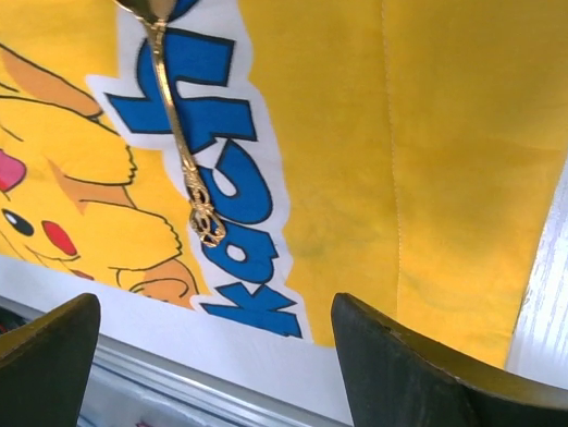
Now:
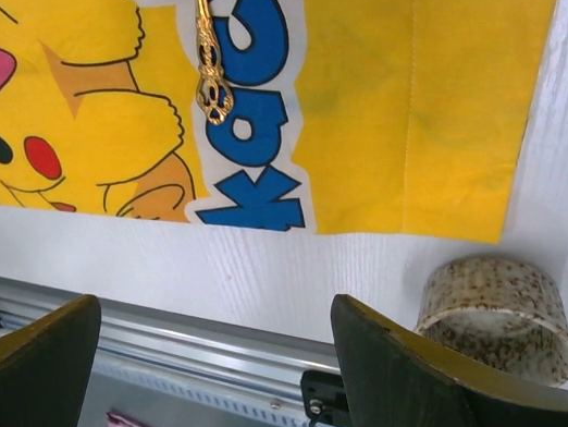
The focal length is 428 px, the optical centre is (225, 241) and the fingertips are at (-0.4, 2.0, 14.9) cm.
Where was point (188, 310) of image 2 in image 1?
[201, 369]
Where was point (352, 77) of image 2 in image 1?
[337, 236]
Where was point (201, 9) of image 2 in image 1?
[185, 160]
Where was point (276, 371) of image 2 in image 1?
out of view
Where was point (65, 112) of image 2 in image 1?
[74, 211]
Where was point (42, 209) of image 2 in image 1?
[64, 273]
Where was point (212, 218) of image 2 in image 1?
[216, 311]
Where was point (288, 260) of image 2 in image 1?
[289, 358]
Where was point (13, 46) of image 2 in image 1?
[22, 156]
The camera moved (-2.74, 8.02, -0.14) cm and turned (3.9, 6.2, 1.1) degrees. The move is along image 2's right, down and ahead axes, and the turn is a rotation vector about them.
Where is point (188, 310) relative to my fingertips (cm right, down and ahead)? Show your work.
Match in image 1: (201, 369)
Lens distortion: small
With the camera's turn undone = (201, 369) rotated by (-3.9, -6.2, -1.1) degrees = (156, 404)
Disparity in y = 404 − 310 = 94 px
Pixels from centre = 404 − 241 = 163 px
Depth = (focal length × move down − pixels from centre × move ahead) ÷ disparity = (428 × 8.02 − 163 × (-0.14)) ÷ 94 = (3432.56 − (-22.82)) ÷ 94 = 3455.38 ÷ 94 = 36.8 cm
Right of the camera = (x − centre x) × depth ÷ focal length = (188 − 225) × 36.8 ÷ 428 = -3.2 cm
Down from the camera = (y − centre y) × depth ÷ focal length = (310 − 241) × 36.8 ÷ 428 = 5.9 cm
From the fingertips = (right, down, depth) − fingertips = (-3.2, 5.9, 36.8) − (-0.4, 2.0, 14.9) = (-2.8, 3.9, 21.9) cm
Between the fingers? no
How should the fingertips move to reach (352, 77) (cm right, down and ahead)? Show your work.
Match in image 1: (337, 236)
Lens distortion: small
With the camera's turn undone = (337, 236) rotated by (-3.9, -6.2, -1.1) degrees = (289, 263)
Disparity in y = 263 − 77 = 186 px
Pixels from centre = 263 − 241 = 22 px
Depth = (focal length × move down − pixels from centre × move ahead) ÷ disparity = (428 × 8.02 − 22 × (-0.14)) ÷ 186 = (3432.56 − (-3.08)) ÷ 186 = 3435.64 ÷ 186 = 18.5 cm
Right of the camera = (x − centre x) × depth ÷ focal length = (352 − 225) × 18.5 ÷ 428 = 5.5 cm
Down from the camera = (y − centre y) × depth ÷ focal length = (77 − 241) × 18.5 ÷ 428 = -7.1 cm
From the fingertips = (right, down, depth) − fingertips = (5.5, -7.1, 18.5) − (-0.4, 2.0, 14.9) = (5.9, -9.1, 3.6) cm
Between the fingers? no
